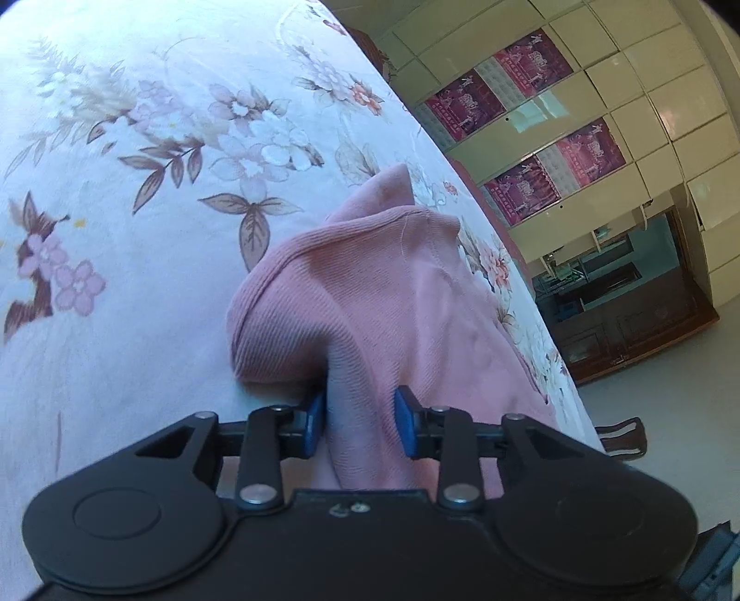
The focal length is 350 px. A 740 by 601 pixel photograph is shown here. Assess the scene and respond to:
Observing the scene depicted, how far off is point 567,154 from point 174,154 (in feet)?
8.674

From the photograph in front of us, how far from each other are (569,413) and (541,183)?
2243mm

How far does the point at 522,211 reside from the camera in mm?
2351

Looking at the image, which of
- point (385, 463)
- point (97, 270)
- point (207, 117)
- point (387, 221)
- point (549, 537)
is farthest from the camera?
point (387, 221)

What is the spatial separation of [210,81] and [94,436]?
0.225 meters

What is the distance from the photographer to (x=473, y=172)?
7.593ft

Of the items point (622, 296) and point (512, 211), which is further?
point (622, 296)

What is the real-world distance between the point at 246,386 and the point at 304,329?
3.3 centimetres

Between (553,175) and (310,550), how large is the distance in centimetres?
271.8

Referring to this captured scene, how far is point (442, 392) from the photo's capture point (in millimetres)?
204

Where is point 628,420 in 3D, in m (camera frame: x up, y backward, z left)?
(-0.861, -2.072, -2.167)

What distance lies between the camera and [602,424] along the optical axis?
226.2cm

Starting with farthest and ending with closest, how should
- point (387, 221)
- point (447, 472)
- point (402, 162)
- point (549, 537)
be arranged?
point (402, 162) → point (387, 221) → point (447, 472) → point (549, 537)

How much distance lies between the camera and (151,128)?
0.136 m

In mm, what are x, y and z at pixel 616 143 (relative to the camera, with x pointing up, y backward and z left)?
(1231, -1745, -1837)

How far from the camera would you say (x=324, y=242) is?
174mm

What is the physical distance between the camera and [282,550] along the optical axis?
4.5 cm

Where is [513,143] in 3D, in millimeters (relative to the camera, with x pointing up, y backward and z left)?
(1225, -2092, -1091)

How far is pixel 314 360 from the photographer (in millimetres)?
134

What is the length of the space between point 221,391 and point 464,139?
2.578 metres

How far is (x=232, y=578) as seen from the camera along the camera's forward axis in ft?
0.125

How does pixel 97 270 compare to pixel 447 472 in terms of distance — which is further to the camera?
pixel 97 270

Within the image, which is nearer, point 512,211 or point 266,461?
point 266,461
